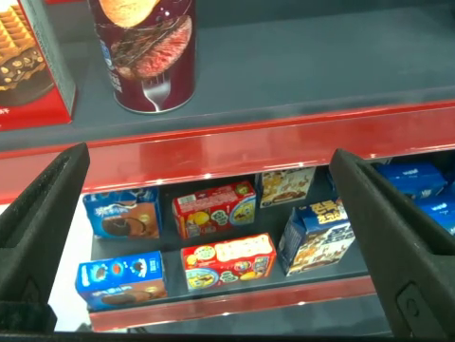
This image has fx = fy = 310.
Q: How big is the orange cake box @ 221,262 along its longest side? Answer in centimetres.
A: 13.2 cm
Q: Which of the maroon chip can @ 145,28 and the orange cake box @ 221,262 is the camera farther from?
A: the orange cake box
